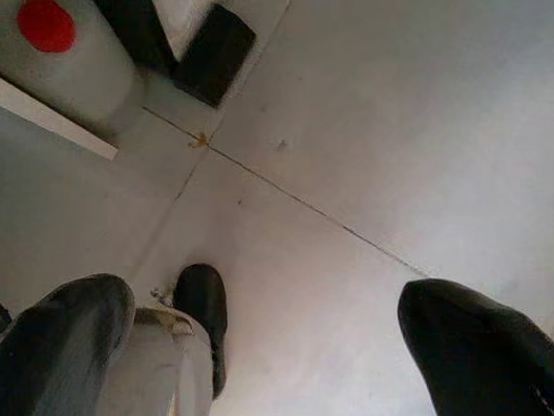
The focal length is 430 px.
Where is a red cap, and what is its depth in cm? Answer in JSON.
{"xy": [47, 23], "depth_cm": 37.8}
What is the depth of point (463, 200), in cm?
60.6
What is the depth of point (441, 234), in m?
0.61
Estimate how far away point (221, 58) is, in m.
0.58
